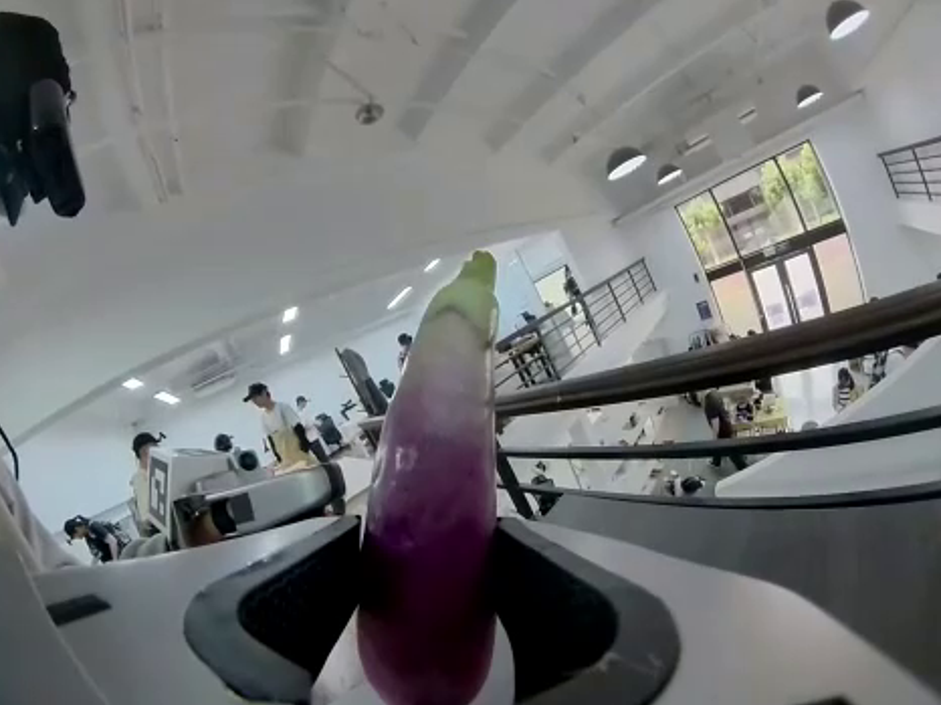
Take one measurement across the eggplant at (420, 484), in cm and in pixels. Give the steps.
True span ≈ 4.0 cm
Edge pixels: (372, 484), (495, 486)
Apparent span = √((495 − 372)² + (486 − 484)²) = 123 px
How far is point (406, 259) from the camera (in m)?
3.09
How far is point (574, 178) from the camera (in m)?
4.87
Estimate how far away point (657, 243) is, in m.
5.24
